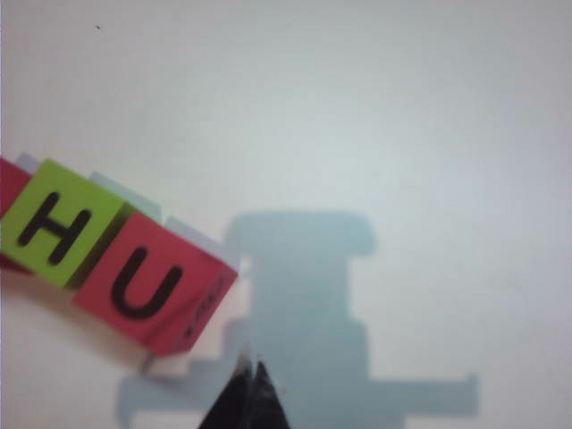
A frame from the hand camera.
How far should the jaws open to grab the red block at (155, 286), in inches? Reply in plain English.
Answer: The real-world width of the red block at (155, 286) is close to 2.4 inches.
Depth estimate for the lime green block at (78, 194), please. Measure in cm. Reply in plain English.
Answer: From where the picture was taken, the lime green block at (78, 194) is about 20.2 centimeters away.
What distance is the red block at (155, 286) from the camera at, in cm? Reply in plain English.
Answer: The camera sees the red block at (155, 286) at a depth of 18.7 centimeters.
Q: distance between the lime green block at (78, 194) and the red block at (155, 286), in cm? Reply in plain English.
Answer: The Euclidean distance from the lime green block at (78, 194) to the red block at (155, 286) measures 6.3 centimeters.
